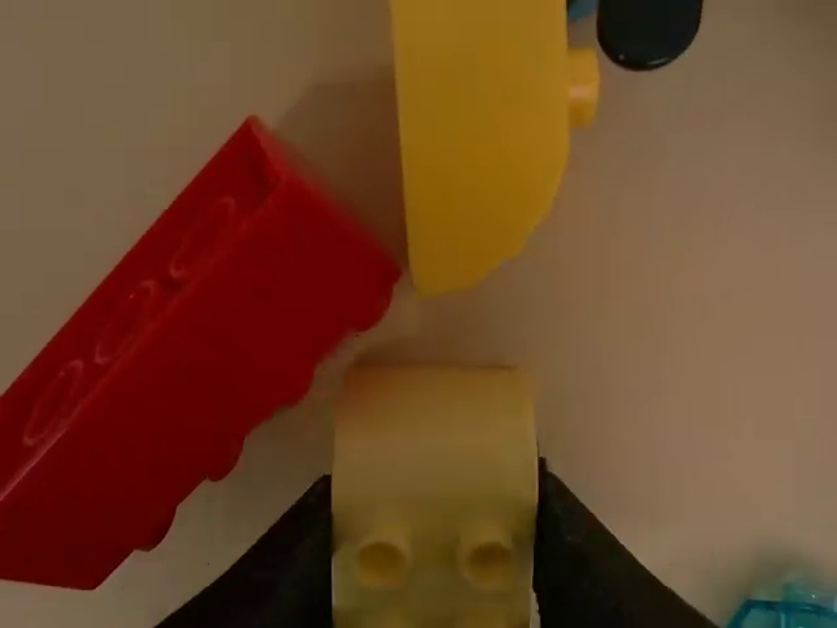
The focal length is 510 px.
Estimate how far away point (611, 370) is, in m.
0.097
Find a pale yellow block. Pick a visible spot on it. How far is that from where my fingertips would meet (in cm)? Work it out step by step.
Where the fingertips would meet: pixel (432, 504), depth ≈ 9.5 cm
Pale yellow block: pixel (434, 491), depth ≈ 8.1 cm
Forward = object depth - fingertip depth = 8.1 - 9.5 = -1.4 cm
Right of the fingertips ≈ 0.0 cm
Down from the fingertips ≈ -0.7 cm
Total distance = √(forward² + right² + down²) = √((-1.4)² + 0.0² + (-0.7)²) = 1.6 cm
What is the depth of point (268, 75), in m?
0.088
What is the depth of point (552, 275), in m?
0.094
